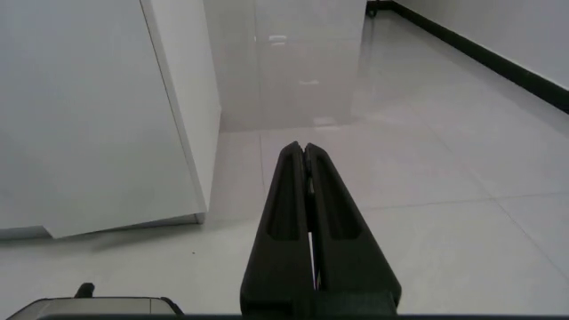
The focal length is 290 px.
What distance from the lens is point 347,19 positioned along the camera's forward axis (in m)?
1.111

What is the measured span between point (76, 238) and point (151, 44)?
2.273 ft

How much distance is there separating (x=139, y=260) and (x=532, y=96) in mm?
1786

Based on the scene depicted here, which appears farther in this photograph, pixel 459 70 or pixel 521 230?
pixel 459 70

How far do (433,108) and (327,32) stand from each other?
611 millimetres

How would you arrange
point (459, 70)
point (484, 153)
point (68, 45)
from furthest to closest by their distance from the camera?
1. point (459, 70)
2. point (484, 153)
3. point (68, 45)

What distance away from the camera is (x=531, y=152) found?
1.092 m

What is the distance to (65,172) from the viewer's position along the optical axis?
66.8cm

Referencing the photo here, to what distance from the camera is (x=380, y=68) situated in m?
1.625

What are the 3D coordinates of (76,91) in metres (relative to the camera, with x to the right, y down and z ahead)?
(-0.396, -0.133, 0.548)

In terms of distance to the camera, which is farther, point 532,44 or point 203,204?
point 532,44

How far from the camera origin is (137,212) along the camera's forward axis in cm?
77.8

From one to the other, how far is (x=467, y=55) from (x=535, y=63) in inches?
14.33

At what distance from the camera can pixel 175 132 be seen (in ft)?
2.055

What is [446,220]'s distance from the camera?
2.924 ft

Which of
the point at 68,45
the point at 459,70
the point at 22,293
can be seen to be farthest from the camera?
the point at 459,70

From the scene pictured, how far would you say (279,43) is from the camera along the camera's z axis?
1.136m

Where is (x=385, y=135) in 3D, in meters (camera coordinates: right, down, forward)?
(0.416, -0.104, 1.198)

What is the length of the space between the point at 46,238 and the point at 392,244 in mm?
1038

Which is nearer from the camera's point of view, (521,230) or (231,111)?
(521,230)

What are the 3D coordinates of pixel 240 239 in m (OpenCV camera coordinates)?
(-0.129, 0.231, 0.851)

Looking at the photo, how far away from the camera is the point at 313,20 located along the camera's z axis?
3.602 ft

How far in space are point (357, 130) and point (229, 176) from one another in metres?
0.569
